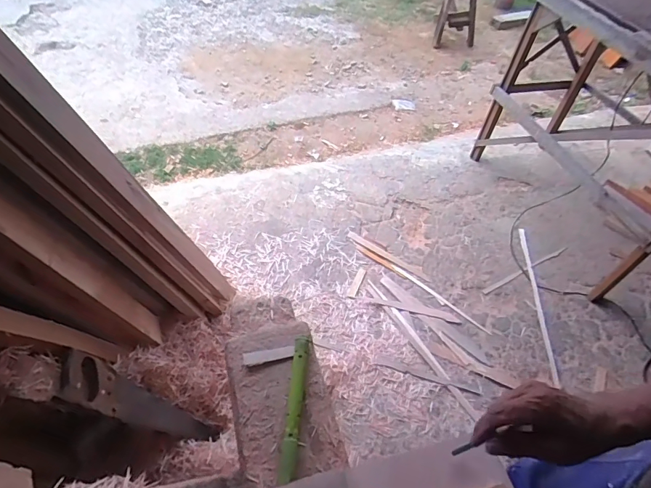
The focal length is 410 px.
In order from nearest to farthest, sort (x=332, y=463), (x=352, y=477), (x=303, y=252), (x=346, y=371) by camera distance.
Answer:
(x=352, y=477)
(x=332, y=463)
(x=346, y=371)
(x=303, y=252)

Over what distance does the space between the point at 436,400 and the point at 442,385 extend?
0.176 ft

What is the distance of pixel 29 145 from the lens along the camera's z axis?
68.9 cm

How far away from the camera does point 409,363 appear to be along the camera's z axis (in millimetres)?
1365

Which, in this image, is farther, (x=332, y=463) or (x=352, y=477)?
(x=332, y=463)

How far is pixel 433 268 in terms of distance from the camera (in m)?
1.626

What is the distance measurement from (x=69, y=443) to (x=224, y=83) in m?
2.199

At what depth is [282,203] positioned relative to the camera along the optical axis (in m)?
1.775

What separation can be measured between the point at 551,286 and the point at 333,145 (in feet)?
4.068

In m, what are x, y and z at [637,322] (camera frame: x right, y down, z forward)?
(1.147, 0.290, 1.500)

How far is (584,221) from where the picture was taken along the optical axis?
181.8cm

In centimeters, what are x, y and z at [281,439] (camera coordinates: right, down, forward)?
(-6.0, 26.5, 55.3)

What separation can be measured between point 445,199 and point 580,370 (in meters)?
0.858

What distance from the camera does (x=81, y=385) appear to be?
0.844m

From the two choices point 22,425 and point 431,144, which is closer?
point 22,425

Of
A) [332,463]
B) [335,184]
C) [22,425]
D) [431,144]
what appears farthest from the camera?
[431,144]

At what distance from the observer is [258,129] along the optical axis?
7.222ft

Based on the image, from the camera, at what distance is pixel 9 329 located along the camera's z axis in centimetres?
74.8

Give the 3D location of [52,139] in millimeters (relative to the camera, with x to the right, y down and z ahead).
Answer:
(-480, -184, 719)

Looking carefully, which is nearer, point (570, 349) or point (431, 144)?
point (570, 349)

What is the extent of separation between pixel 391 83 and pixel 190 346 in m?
2.169

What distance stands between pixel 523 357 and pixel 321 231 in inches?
34.43

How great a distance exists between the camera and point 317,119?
2293 mm
